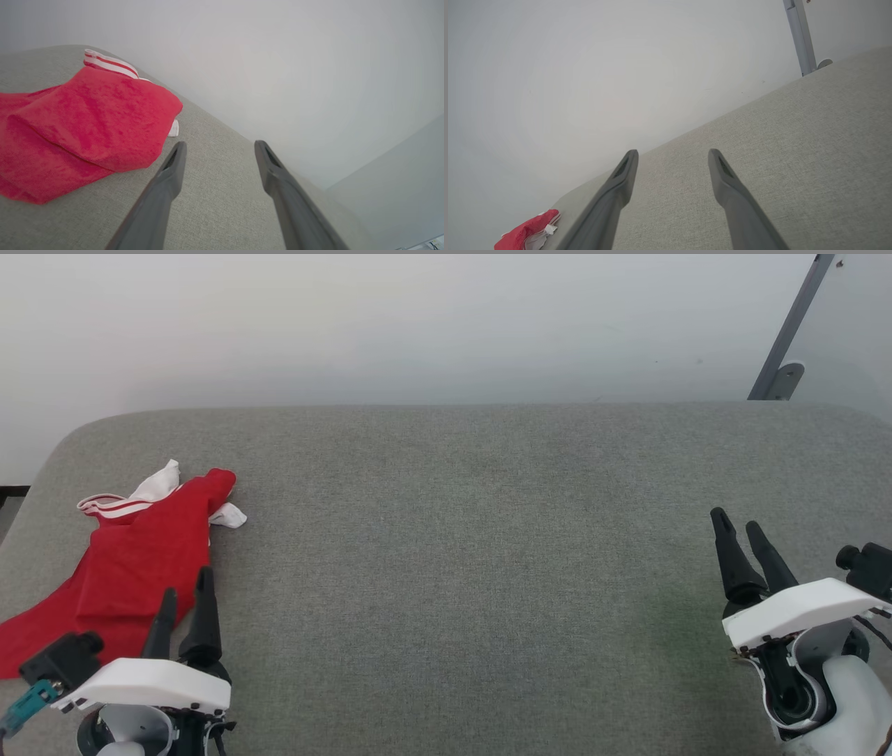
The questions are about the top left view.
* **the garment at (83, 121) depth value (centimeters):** 16.9
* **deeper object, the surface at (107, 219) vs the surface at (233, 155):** surface at (233, 155)
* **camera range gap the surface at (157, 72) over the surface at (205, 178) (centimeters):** 26.1
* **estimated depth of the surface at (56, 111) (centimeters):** 15.9
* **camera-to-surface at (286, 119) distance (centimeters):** 60.2
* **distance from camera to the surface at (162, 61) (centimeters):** 51.8
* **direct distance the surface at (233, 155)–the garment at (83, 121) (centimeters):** 26.4
